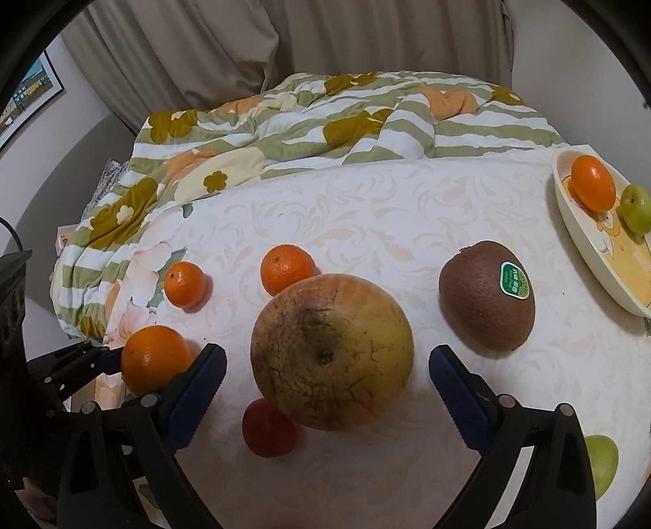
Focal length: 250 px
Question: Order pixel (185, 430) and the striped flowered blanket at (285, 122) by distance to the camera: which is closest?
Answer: Pixel (185, 430).

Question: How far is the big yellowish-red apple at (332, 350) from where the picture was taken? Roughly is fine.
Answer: Approximately 9 cm.

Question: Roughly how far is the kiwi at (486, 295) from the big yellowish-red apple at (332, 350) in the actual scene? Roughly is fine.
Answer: Approximately 8 cm.

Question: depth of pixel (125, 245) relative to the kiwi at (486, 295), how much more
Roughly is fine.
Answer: Approximately 50 cm.

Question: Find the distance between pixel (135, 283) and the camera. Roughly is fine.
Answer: Approximately 22 cm.

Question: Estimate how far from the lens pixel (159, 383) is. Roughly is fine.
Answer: Approximately 12 cm.

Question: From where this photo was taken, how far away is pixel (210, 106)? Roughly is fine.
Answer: Approximately 97 cm.

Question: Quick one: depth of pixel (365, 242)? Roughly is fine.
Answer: Approximately 18 cm.

